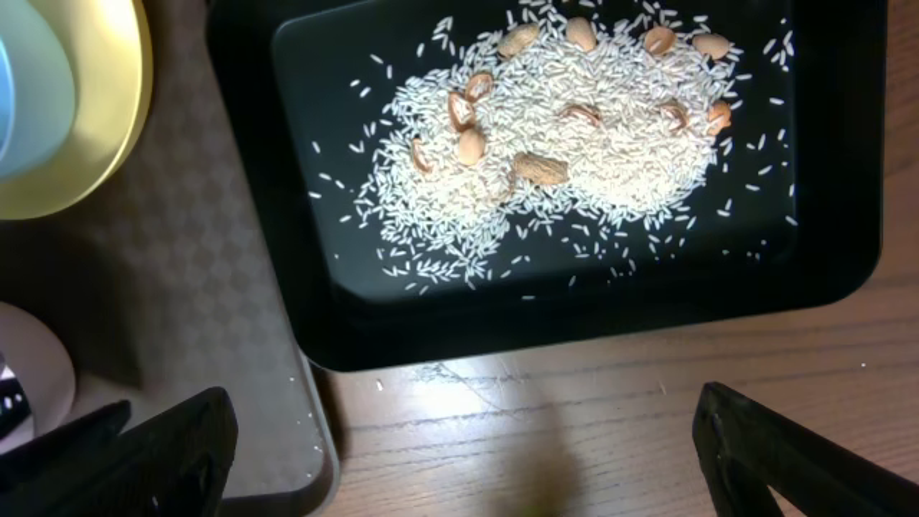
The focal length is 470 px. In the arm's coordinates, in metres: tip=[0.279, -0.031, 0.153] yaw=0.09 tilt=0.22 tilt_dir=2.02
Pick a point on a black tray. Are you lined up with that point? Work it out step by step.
Black tray: pixel (292, 45)
Where the gripper would land: (479, 253)
Offset right in the image ≈ -0.098 m
Offset up in the image ≈ 0.107 m
Image right, in the arm's axes = (cos(yaw), sin(yaw)) = (cos(0.09), sin(0.09)) = (0.996, 0.090)
Image up, in the arm's axes = (-sin(yaw), cos(yaw)) = (-0.090, 0.996)
Move = offset right × image right + offset up × image up = -0.098 × (0.996, 0.090) + 0.107 × (-0.090, 0.996) = (-0.107, 0.098) m
Target = tip + move = (0.279, -0.031) + (-0.107, 0.098) = (0.172, 0.067) m
Distance to move = √((-0.107)² + 0.098²) = 0.145 m
Lined up (within 0.02 m)? 0.145 ≥ 0.02, so no
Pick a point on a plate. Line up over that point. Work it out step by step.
Plate: pixel (101, 28)
Where the gripper would land: (479, 253)
Offset right in the image ≈ -0.195 m
Offset up in the image ≈ 0.115 m
Image right, in the arm's axes = (cos(yaw), sin(yaw)) = (cos(0.09), sin(0.09)) = (0.996, 0.090)
Image up, in the arm's axes = (-sin(yaw), cos(yaw)) = (-0.090, 0.996)
Move = offset right × image right + offset up × image up = -0.195 × (0.996, 0.090) + 0.115 × (-0.090, 0.996) = (-0.205, 0.097) m
Target = tip + move = (0.279, -0.031) + (-0.205, 0.097) = (0.074, 0.066) m
Distance to move = √((-0.205)² + 0.097²) = 0.227 m
Already lined up (within 0.02 m)? 0.227 ≥ 0.02, so no
